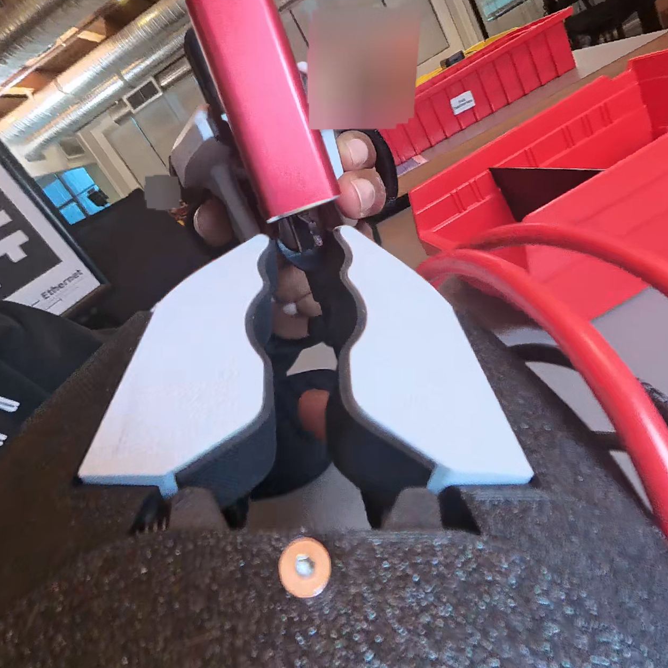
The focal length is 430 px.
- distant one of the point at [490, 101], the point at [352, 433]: point at [490, 101]
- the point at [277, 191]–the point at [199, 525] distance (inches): 3.3
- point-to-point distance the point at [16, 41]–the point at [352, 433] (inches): 179.3
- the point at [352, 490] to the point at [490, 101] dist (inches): 30.5
